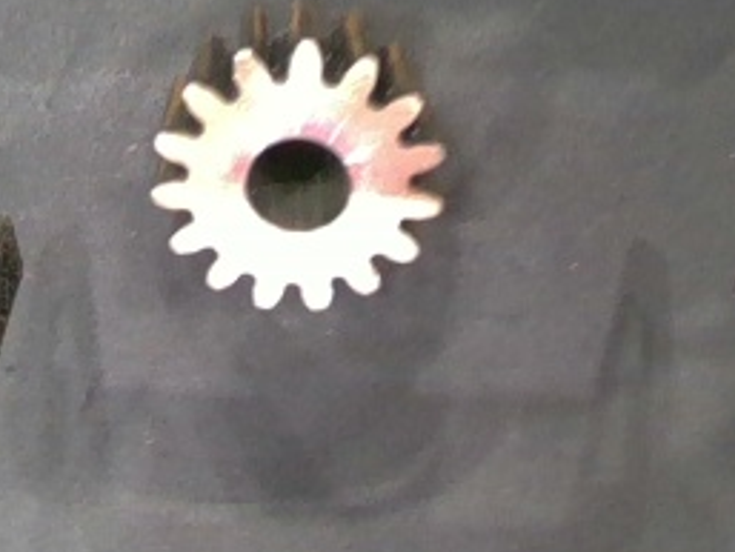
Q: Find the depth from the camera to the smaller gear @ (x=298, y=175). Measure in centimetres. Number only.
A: 14.1
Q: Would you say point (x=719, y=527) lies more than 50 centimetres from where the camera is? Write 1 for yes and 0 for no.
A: 0
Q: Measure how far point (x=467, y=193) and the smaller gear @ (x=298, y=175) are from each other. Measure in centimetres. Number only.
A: 3.6
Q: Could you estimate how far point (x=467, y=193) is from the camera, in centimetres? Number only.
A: 16.4
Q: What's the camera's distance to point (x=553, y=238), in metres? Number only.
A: 0.170
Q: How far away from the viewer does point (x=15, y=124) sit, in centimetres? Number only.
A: 15.0
